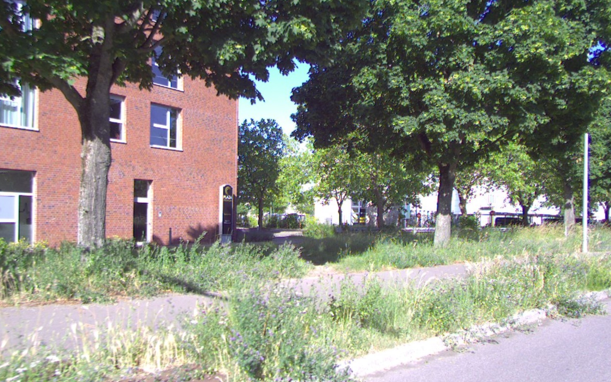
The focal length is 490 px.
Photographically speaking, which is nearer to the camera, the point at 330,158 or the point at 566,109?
the point at 566,109

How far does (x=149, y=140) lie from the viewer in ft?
76.9

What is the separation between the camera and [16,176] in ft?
68.4

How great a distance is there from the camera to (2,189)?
66.7 ft

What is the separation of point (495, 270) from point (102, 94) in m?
6.95

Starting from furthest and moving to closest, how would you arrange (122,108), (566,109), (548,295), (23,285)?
(122,108), (566,109), (548,295), (23,285)

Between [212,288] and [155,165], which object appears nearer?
[212,288]

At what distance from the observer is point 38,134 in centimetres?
1908

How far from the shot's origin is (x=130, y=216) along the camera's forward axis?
2245 centimetres

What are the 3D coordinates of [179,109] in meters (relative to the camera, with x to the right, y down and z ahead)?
(-6.65, -4.13, 25.29)

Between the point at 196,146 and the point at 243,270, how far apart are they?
18169 mm

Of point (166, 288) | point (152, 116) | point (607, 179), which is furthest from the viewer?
point (607, 179)

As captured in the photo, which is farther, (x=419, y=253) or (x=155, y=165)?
(x=155, y=165)

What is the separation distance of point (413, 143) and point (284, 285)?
13173 mm

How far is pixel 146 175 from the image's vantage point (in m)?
23.2

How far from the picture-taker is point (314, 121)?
19.0 meters

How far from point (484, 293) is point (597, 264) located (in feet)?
13.9

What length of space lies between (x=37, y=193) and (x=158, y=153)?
20.8 feet

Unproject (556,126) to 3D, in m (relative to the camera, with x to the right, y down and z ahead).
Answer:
(7.84, -1.94, 16.56)

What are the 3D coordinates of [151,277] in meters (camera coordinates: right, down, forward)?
(-2.32, 1.25, 7.08)

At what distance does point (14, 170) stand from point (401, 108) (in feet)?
52.5

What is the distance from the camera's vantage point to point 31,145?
61.9 feet

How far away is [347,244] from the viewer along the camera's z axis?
20611 millimetres
